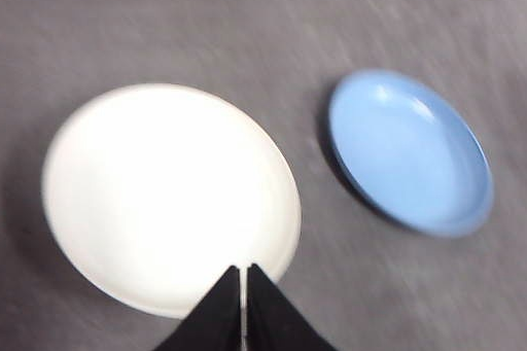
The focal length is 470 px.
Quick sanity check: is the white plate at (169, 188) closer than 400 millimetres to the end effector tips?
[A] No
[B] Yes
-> [B]
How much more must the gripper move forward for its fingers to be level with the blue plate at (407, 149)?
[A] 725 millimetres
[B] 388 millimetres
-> [B]
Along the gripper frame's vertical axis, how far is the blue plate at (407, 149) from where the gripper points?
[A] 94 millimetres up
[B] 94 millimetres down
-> [B]
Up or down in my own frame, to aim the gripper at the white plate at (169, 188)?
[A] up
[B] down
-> [B]
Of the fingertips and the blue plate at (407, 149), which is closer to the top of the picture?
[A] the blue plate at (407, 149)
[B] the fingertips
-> [A]
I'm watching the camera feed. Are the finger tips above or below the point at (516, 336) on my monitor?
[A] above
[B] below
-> [A]
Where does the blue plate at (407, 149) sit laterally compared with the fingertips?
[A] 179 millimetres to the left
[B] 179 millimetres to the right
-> [B]
